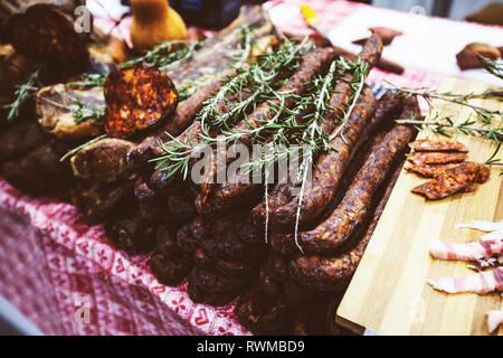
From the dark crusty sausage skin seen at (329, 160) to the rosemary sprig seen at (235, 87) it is 15 cm.
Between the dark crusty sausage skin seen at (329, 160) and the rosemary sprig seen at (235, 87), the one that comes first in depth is the dark crusty sausage skin.
